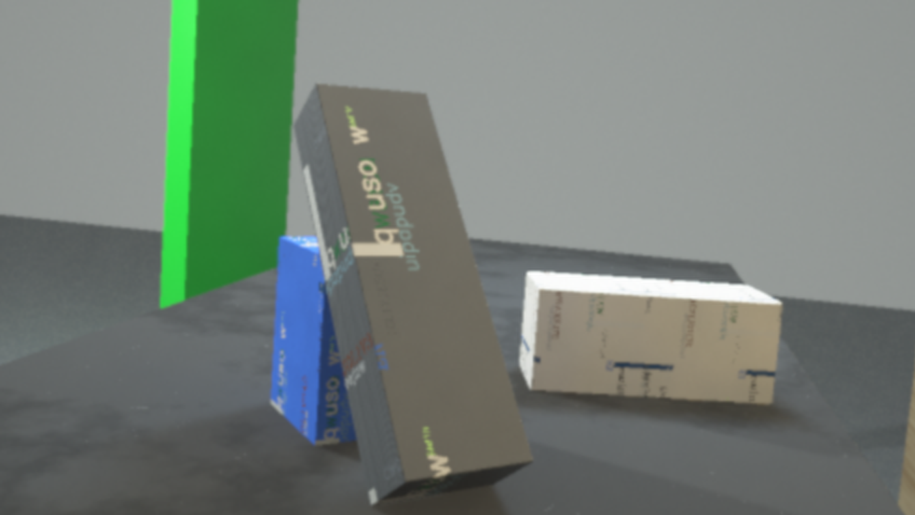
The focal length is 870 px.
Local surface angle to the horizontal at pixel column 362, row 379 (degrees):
90°
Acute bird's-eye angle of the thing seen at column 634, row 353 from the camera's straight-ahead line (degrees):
87°
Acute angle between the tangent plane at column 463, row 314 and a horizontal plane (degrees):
53°
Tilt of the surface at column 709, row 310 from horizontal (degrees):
90°
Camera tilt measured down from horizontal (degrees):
9°
